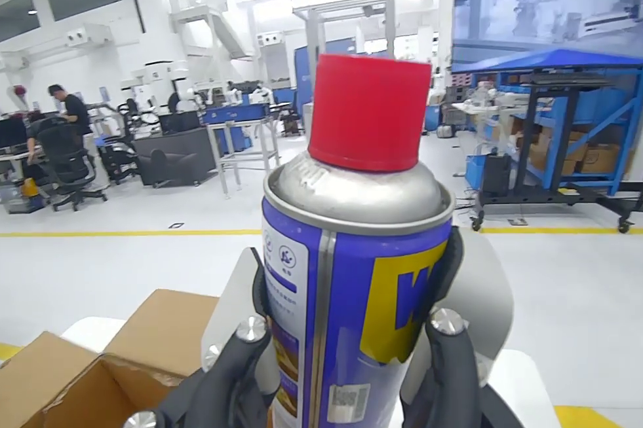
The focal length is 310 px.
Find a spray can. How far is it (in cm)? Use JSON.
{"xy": [356, 220], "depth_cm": 8.4}
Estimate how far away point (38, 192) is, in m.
3.487
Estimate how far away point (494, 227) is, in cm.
230.6
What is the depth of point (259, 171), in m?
4.292
